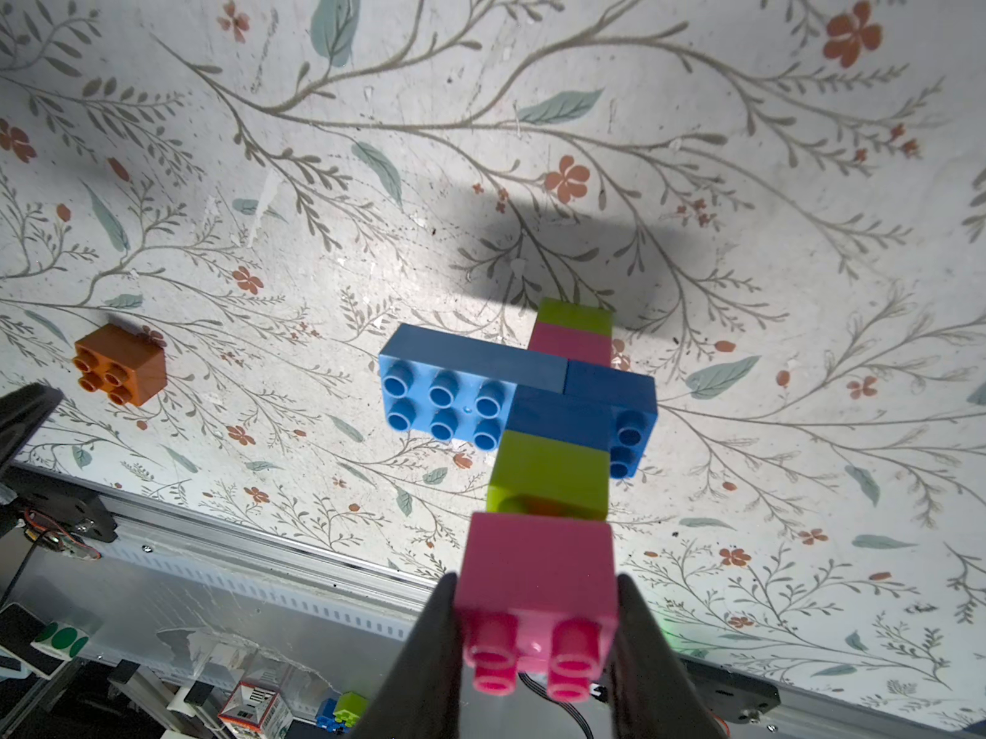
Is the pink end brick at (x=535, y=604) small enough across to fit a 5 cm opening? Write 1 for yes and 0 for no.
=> 1
